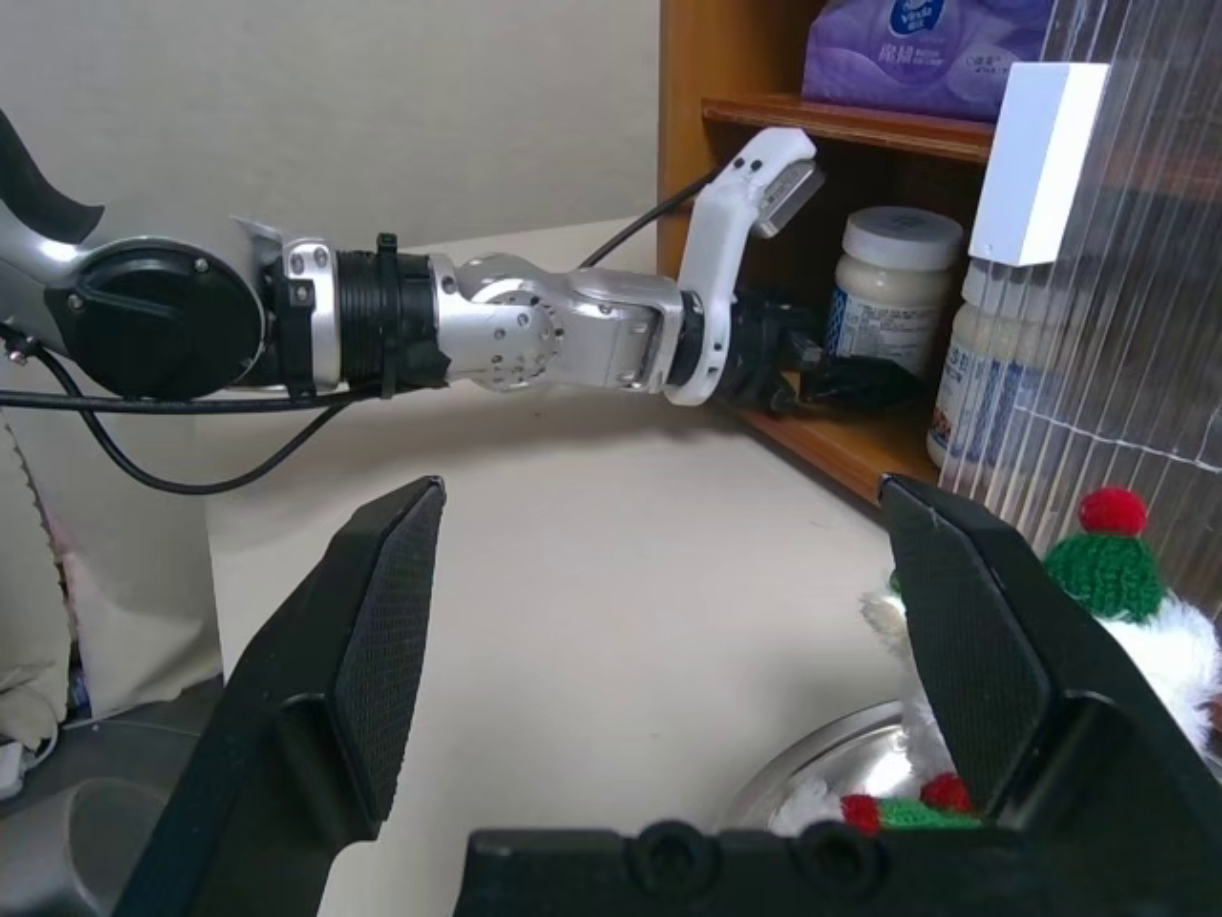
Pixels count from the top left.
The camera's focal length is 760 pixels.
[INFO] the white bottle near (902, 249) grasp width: 5 centimeters
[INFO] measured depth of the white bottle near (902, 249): 31 centimeters
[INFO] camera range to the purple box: 29 centimeters
